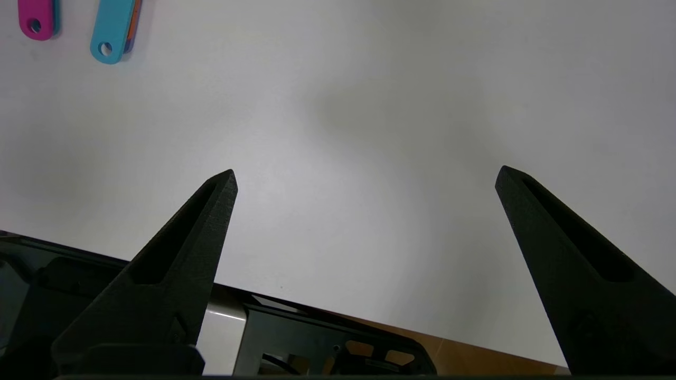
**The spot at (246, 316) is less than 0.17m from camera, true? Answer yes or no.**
No.

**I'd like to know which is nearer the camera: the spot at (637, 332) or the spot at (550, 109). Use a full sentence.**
In this photo, of the spot at (637, 332) and the spot at (550, 109), the one closer to the camera is the spot at (637, 332).

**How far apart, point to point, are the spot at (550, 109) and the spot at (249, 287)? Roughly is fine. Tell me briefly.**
Straight-line distance, the spot at (550, 109) to the spot at (249, 287): 0.28m.

